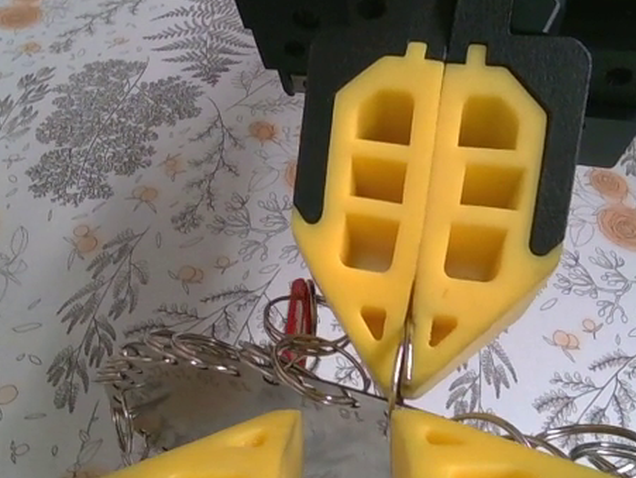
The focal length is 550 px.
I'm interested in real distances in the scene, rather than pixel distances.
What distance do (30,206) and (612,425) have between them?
33.4cm

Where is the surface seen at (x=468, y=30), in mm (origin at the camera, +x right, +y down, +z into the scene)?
(28, -39, 100)

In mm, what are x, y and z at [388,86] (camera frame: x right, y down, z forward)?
(13, -28, 102)

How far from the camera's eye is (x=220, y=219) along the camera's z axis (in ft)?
1.074

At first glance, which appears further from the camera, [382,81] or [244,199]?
[244,199]

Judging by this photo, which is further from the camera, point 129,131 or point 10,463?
point 129,131

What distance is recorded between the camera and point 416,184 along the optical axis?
3.95 inches

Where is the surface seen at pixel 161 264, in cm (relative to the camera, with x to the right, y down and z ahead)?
(-8.5, 1.4, 30.3)

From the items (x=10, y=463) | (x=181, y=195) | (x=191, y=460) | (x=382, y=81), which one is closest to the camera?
(x=191, y=460)

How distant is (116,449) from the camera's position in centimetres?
23.8

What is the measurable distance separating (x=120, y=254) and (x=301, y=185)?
228 millimetres

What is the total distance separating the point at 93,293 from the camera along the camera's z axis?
0.289 metres

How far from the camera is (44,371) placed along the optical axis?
0.259 meters

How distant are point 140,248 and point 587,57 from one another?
262mm

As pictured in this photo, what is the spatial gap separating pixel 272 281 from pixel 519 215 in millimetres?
214

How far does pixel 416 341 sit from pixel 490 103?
0.046 metres

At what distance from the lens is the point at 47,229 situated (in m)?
0.315

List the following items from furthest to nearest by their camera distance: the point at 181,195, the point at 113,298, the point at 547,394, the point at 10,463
the point at 181,195 → the point at 113,298 → the point at 547,394 → the point at 10,463

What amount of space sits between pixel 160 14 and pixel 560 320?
0.405m

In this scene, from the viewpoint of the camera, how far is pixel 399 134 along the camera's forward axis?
0.109 meters

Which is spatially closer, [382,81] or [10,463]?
[382,81]

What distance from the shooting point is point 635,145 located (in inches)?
15.68

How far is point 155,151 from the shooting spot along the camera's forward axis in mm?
362
